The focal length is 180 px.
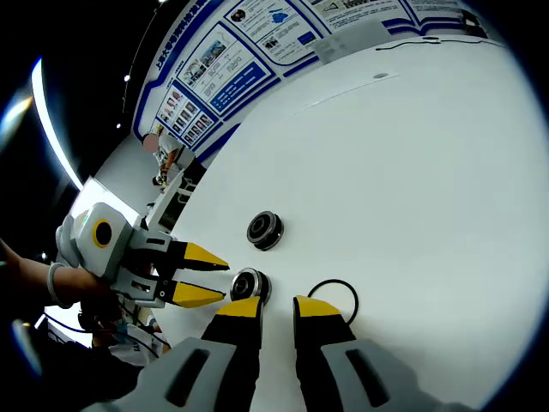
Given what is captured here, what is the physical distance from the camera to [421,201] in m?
0.11

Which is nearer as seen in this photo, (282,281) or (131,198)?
(282,281)

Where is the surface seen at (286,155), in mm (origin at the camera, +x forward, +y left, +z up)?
(306, -14, 99)

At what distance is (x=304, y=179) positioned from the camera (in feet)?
0.76

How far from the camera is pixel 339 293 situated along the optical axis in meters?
0.12

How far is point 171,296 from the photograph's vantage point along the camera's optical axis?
133mm

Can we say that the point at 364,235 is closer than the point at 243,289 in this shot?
Yes

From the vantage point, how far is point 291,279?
158 mm

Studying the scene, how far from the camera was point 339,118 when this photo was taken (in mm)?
271

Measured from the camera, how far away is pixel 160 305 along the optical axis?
0.13m

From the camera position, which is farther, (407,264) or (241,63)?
(241,63)

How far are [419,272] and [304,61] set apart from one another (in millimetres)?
2244

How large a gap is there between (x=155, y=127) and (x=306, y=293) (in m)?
4.09

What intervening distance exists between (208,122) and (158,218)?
1789 mm

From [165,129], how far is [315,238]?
3862 mm

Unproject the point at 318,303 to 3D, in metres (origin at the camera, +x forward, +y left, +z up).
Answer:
(0.095, -0.024, -0.053)

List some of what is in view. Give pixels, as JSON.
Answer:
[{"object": "loose rubber ring", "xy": [334, 281]}]

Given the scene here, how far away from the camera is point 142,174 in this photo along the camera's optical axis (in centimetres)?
328.0
